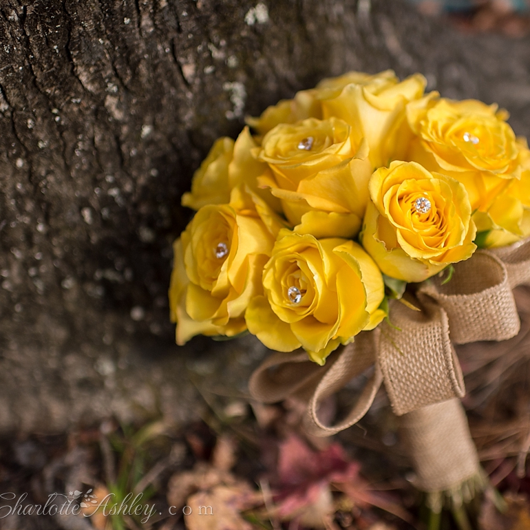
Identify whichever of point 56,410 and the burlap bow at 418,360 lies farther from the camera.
That would be point 56,410.
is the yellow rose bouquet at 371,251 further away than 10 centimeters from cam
Yes
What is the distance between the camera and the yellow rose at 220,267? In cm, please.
I'd say 32.2 centimeters.
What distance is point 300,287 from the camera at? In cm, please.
Maybe 30.4 centimeters.
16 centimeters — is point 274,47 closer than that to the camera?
No
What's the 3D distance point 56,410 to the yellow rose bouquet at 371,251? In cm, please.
I get 26.5 centimeters.
